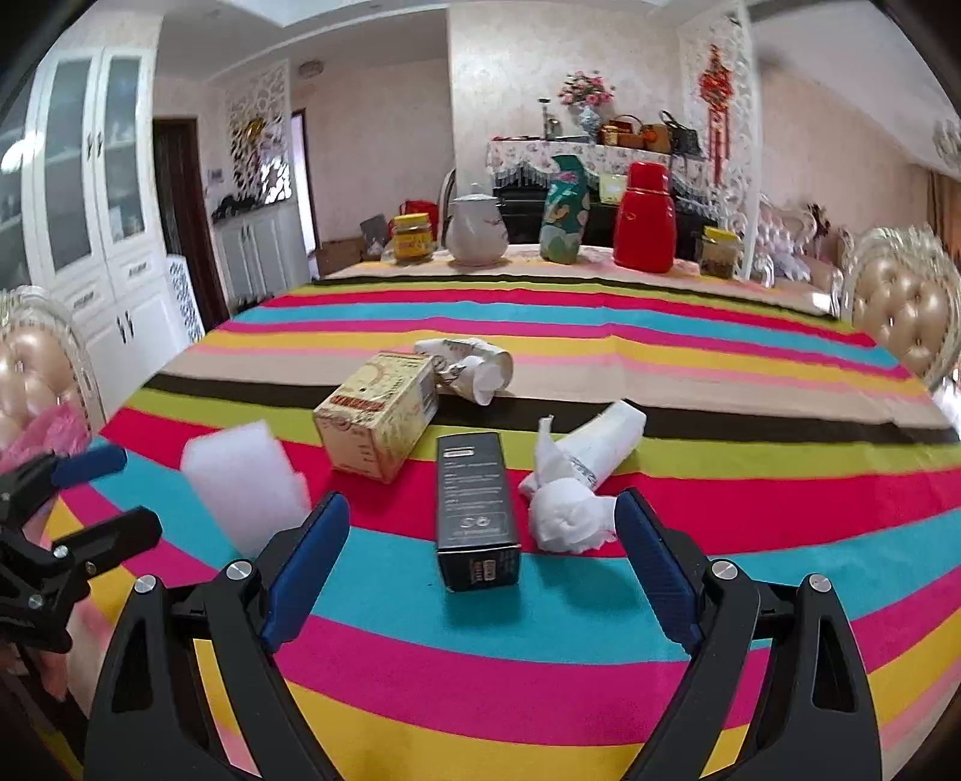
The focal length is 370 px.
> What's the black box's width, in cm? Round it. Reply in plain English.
Approximately 4 cm.
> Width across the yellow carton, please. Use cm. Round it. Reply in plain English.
Close to 7 cm.
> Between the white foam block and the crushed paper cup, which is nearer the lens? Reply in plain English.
The white foam block is closer.
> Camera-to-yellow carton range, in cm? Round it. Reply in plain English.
It's about 22 cm away.
